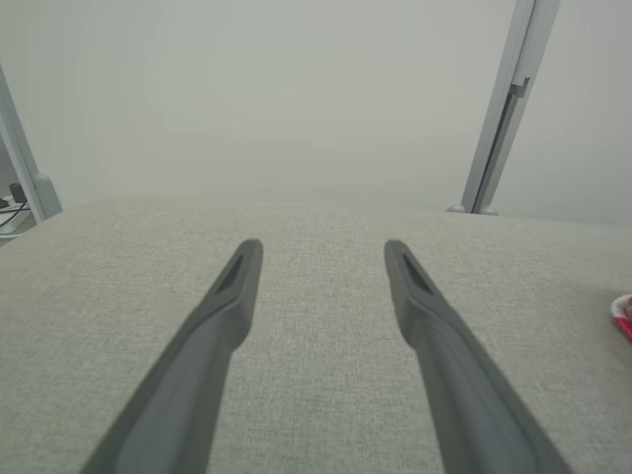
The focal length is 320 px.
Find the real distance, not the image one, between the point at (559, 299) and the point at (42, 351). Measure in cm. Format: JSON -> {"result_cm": 37.9}
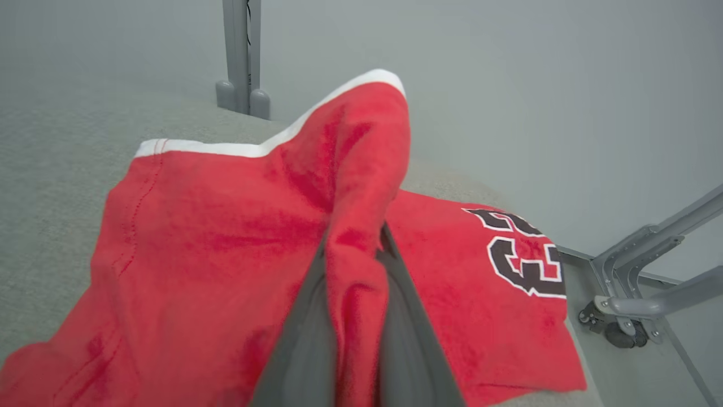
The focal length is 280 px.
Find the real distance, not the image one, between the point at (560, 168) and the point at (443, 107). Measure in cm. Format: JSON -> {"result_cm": 31.4}
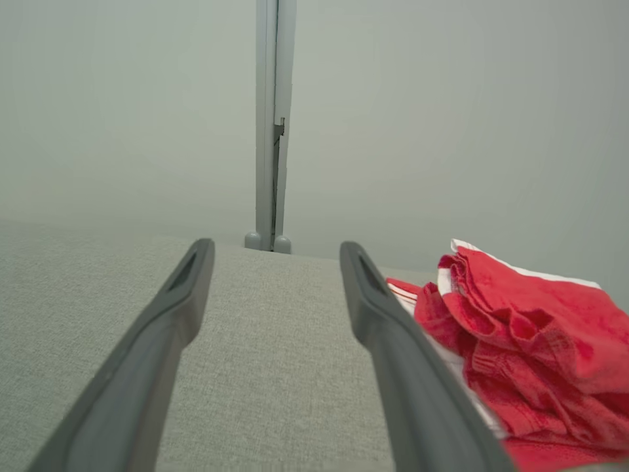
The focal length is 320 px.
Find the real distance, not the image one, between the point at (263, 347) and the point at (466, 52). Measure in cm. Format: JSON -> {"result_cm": 57.4}
